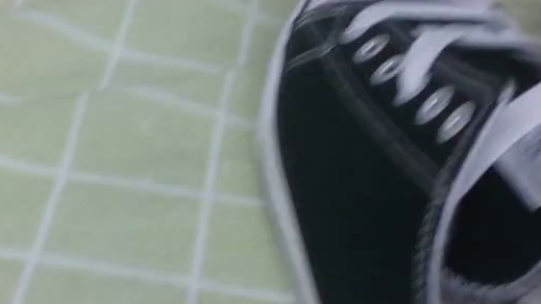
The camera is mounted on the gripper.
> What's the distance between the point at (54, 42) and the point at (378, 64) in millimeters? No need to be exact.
approximately 140 mm
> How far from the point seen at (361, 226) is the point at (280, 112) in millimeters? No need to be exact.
approximately 76 mm
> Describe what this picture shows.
A blurry close-up shows a black sneaker with white laces and metal eyelets resting on a light green surface with a pattern of white lines.
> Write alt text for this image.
Black lace-up shoe with white laces on a pale green surface with white grid lines.
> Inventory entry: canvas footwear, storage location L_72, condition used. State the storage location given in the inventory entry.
The storage location is L_72.
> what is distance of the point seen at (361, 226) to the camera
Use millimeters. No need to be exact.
approximately 241 mm
